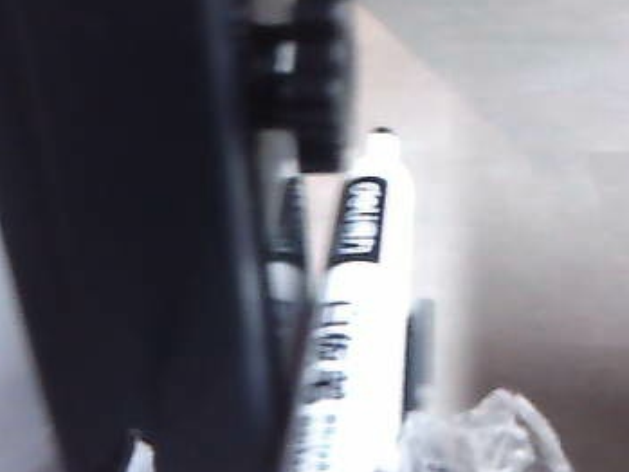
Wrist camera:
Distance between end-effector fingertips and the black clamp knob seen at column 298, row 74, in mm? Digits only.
43
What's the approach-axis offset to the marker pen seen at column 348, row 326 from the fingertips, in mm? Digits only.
22
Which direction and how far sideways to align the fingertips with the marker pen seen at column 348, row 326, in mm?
right: 8
